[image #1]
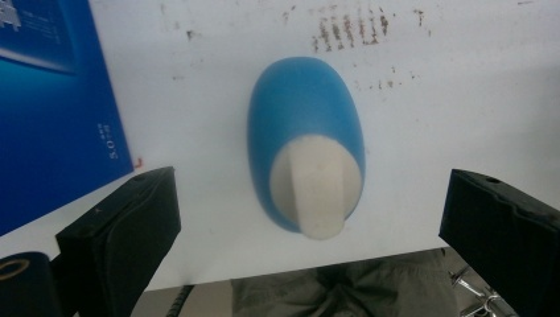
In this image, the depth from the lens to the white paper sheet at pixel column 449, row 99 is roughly 285 mm.
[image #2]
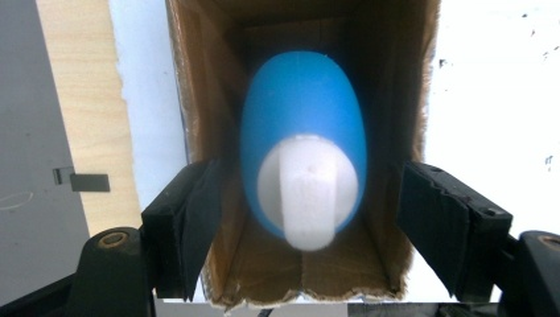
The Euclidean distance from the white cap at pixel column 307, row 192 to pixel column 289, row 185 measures 6 mm.
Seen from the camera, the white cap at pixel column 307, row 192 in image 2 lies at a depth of 86 mm.
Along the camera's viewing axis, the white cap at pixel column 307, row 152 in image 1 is 99 mm out.
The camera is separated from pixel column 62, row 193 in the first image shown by 196 mm.
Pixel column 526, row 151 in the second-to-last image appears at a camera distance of 299 mm.
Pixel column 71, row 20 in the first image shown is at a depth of 229 mm.
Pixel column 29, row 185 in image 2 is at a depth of 1003 mm.
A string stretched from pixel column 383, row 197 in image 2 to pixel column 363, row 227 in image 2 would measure 35 mm.
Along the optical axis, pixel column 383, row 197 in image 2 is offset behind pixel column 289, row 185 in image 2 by 59 mm.
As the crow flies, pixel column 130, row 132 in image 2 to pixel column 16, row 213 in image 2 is 1101 mm.
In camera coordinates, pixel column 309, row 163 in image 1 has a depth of 96 mm.
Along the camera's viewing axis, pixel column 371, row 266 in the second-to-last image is 434 mm out.
